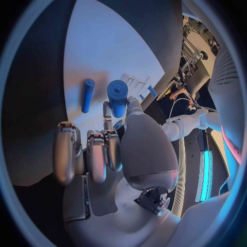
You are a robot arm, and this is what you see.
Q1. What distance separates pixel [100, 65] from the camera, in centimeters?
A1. About 8.1 cm.

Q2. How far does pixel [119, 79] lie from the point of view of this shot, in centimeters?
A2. Looks like 12.7 cm.

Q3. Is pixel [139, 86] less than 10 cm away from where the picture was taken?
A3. no

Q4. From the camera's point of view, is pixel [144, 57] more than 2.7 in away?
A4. yes

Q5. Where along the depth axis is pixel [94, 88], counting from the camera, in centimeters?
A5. It's about 10.6 cm away.

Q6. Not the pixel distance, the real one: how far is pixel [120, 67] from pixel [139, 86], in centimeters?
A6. Somewhere around 7.5 cm.

